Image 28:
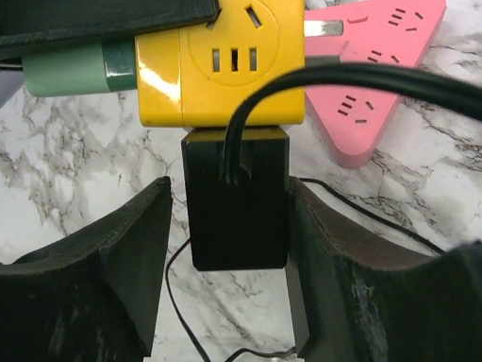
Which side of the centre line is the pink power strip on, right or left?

Right.

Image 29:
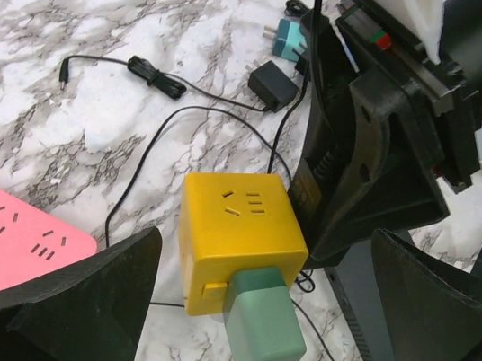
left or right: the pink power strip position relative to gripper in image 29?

Left.

